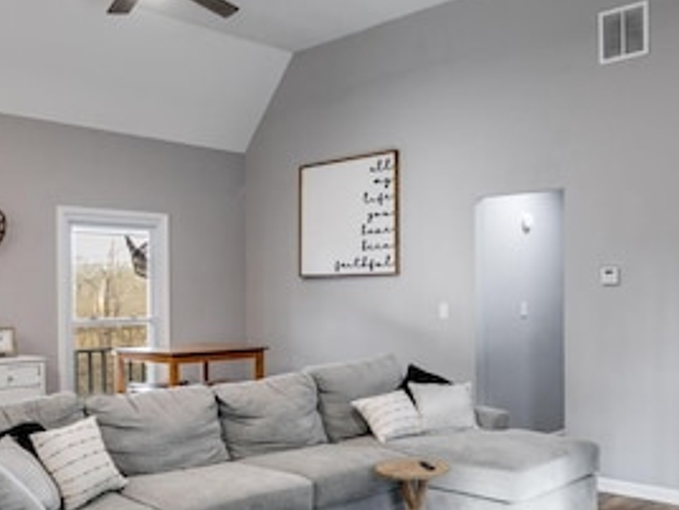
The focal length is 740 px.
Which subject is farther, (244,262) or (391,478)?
(244,262)

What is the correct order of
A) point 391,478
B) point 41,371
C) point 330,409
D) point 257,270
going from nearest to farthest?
1. point 391,478
2. point 330,409
3. point 41,371
4. point 257,270

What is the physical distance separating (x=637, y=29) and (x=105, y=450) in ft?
13.1

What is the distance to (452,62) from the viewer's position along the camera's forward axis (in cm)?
580

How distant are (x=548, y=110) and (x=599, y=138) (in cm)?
46

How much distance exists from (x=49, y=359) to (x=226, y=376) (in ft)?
5.53

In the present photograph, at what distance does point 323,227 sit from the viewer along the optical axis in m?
6.87

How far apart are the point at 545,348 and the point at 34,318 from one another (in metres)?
4.35

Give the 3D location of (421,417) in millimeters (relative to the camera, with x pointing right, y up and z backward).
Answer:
(499, -960, -4271)

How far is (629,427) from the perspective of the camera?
15.1 ft

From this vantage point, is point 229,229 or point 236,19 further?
point 229,229

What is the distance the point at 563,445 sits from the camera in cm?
389

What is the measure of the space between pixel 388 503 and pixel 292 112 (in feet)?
14.6

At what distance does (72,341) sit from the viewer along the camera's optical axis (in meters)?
6.65

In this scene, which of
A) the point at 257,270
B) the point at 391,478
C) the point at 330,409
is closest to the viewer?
the point at 391,478

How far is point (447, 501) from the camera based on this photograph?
12.3ft

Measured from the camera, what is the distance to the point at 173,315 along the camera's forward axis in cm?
725

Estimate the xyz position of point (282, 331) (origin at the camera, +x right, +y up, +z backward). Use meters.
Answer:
(-0.53, -0.76, -7.29)

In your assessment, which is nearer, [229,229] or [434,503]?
[434,503]

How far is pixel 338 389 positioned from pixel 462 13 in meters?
3.17

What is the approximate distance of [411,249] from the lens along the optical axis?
6050 mm

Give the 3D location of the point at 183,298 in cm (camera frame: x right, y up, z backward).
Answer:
(-148, -43, -733)

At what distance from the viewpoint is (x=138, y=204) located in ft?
23.2
